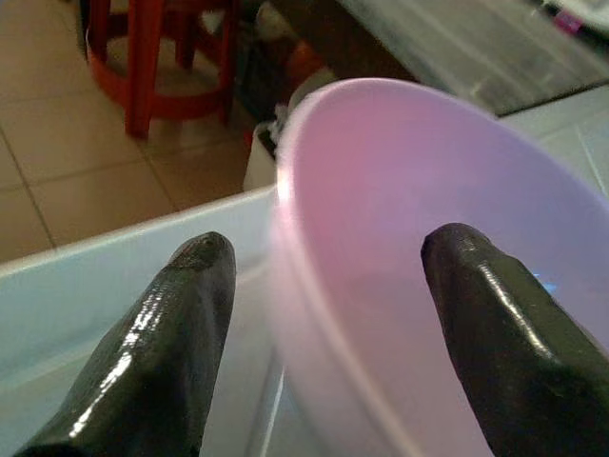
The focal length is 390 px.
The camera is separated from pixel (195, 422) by 6.8 cm.
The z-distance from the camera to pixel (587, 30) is 51.0 cm.
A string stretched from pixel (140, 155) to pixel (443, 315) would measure 105.6 cm.
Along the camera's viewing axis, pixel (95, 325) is 10.4 cm out.
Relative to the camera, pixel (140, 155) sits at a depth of 101.3 cm.
